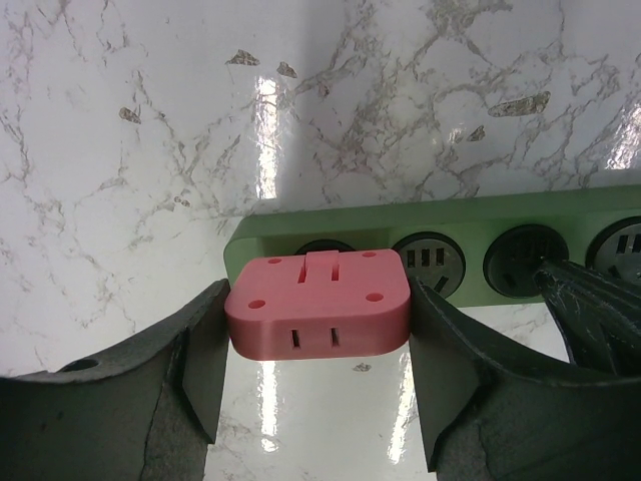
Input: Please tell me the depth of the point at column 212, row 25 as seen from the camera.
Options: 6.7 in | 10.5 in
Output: 6.7 in
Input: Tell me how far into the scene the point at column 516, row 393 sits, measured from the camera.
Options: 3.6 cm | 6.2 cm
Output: 6.2 cm
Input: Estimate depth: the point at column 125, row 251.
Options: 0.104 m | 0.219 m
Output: 0.219 m
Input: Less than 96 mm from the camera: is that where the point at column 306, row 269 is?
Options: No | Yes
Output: No
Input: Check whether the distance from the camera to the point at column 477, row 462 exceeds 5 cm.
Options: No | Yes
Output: Yes
